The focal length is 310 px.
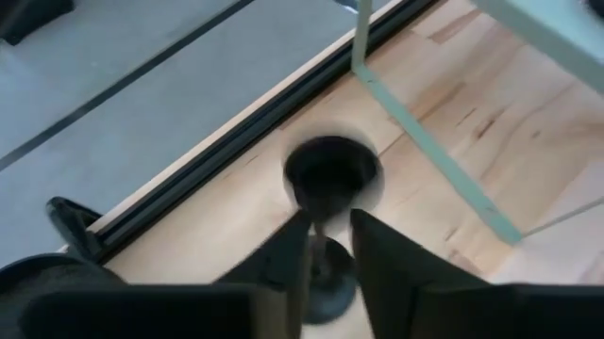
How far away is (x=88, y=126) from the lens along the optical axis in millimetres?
1485

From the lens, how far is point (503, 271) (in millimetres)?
235

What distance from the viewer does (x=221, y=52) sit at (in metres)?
1.624

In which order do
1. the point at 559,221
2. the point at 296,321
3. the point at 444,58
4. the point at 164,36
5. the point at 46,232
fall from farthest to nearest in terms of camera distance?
the point at 164,36 → the point at 46,232 → the point at 444,58 → the point at 559,221 → the point at 296,321

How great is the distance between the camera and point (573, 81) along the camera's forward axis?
31.3cm

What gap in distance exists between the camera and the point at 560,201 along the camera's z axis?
25.8 cm

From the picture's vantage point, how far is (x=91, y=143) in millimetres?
1430

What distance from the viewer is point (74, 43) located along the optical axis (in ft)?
5.898

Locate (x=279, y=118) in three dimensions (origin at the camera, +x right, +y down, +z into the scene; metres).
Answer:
(-0.025, -0.058, 0.324)

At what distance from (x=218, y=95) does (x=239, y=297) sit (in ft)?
5.100

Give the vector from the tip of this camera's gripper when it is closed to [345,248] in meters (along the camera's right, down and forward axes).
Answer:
(0.025, 0.043, 0.143)

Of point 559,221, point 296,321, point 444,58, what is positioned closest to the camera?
point 296,321

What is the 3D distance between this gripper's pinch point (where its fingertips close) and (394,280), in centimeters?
4.4

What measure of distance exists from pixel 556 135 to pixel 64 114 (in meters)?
1.939

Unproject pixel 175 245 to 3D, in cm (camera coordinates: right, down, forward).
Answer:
(-10.9, 6.2, 25.8)

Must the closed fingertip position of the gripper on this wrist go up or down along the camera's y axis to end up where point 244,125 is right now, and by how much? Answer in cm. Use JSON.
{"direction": "up", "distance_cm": 6.6}

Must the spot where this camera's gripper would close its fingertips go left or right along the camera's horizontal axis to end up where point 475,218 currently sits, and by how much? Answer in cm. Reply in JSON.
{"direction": "right", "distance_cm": 13.5}

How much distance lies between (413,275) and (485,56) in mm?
365

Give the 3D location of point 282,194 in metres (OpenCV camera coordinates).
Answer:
(-0.019, 0.020, 0.277)

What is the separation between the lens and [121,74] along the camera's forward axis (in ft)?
5.359

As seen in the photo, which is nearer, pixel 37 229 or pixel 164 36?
pixel 37 229

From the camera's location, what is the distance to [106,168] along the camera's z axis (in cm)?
135.5

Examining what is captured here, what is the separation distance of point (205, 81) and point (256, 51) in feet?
1.014

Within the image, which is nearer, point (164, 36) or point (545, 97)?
point (545, 97)

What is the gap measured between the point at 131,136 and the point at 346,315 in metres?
1.490

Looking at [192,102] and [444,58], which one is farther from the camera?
[192,102]

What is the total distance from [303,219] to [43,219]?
1.603 metres
